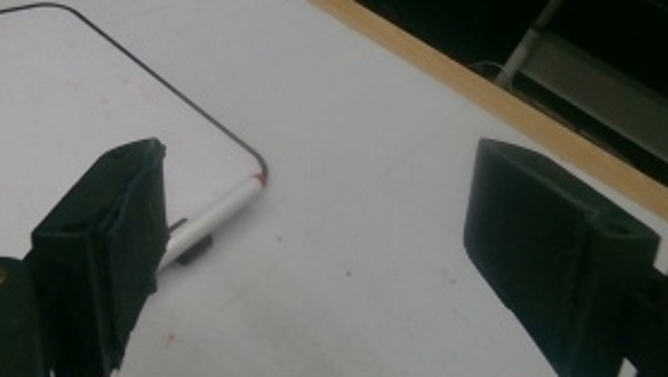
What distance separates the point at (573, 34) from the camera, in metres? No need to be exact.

In camera coordinates, the point at (573, 34) has a depth of 1.52m.

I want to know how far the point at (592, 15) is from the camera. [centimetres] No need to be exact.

Measured from the camera, the point at (592, 15) is 148cm away.

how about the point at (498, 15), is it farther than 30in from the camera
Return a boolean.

True

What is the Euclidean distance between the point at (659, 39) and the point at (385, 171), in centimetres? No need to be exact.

The point at (659, 39) and the point at (385, 171) sit about 141cm from each other.

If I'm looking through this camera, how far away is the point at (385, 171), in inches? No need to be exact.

The point at (385, 171) is at a depth of 13in.

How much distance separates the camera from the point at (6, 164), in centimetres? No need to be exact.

The distance from the camera to the point at (6, 164) is 22cm.

